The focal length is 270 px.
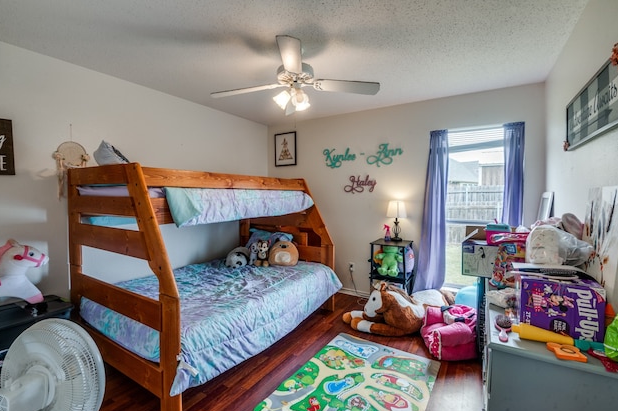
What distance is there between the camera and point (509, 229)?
6.38 ft

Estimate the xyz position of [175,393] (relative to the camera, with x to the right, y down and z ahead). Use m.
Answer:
(-0.73, 1.03, 1.49)

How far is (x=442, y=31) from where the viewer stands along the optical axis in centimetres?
176

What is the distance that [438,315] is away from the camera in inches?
98.4

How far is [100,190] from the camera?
1926mm

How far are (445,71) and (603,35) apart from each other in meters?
1.16

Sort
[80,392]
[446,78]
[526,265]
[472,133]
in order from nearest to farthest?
[80,392] < [526,265] < [446,78] < [472,133]

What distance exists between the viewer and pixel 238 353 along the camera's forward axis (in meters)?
1.89

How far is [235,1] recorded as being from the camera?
150 centimetres

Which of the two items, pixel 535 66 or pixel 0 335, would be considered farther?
pixel 535 66

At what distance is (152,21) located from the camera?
66.1 inches

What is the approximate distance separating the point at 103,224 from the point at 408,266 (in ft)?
9.89

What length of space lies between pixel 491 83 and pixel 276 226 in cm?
281

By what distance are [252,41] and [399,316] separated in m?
2.62

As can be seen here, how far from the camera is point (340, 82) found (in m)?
1.93

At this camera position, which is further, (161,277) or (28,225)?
(28,225)

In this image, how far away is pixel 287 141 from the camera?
4071 millimetres

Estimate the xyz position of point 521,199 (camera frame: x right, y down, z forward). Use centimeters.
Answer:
(210, -6, 264)

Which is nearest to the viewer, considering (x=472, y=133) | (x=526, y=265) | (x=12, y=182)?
(x=526, y=265)

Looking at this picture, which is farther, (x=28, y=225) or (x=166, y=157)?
(x=166, y=157)

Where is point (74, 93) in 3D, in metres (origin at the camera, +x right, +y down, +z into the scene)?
(-1.93, -0.92, 2.26)

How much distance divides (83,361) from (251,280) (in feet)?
5.99

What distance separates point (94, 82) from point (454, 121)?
3515mm
